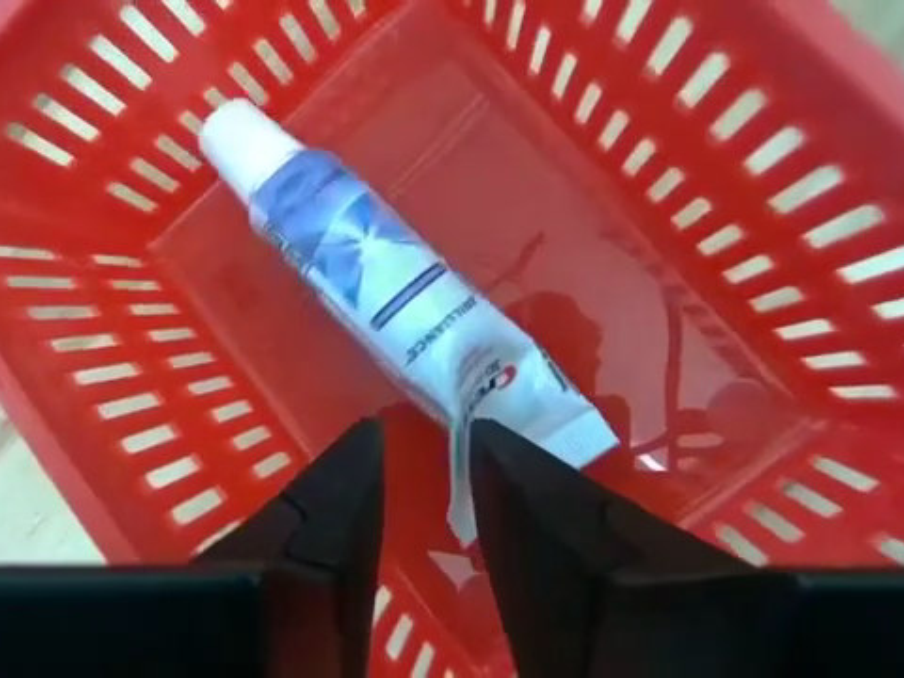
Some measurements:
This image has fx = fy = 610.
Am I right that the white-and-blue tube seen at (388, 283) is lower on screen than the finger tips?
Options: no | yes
no
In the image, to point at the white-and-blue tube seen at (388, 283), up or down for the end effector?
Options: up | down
up
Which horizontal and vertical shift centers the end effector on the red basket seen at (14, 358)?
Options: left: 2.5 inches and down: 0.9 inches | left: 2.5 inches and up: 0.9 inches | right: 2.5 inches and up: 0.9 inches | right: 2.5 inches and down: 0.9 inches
left: 2.5 inches and up: 0.9 inches
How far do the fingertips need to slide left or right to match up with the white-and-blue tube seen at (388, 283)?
Left: 0.3 inches
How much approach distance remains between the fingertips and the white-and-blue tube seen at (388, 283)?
0.3 inches
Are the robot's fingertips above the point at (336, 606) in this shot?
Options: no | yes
yes
